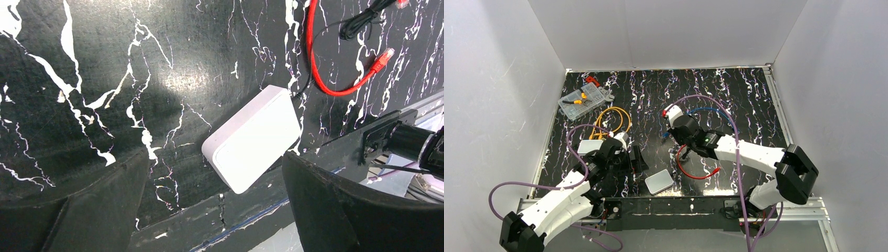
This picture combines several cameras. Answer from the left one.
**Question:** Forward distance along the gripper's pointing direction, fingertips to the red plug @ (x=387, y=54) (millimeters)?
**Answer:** 213 millimeters forward.

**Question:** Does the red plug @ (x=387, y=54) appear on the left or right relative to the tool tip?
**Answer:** The red plug @ (x=387, y=54)? right.

